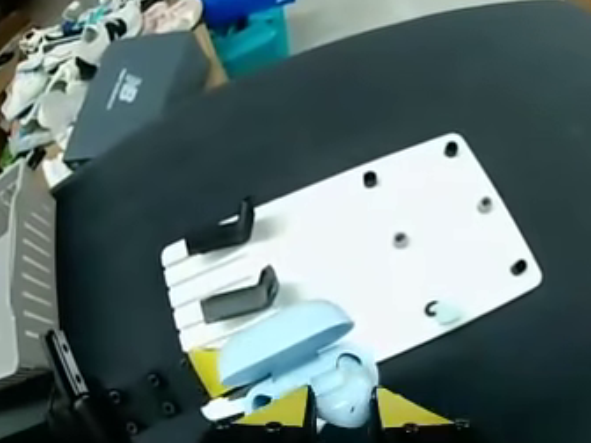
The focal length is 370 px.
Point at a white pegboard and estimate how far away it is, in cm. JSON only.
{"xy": [419, 238], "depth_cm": 29.6}
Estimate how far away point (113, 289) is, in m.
0.32
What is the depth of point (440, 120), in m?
0.34
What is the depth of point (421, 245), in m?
0.29
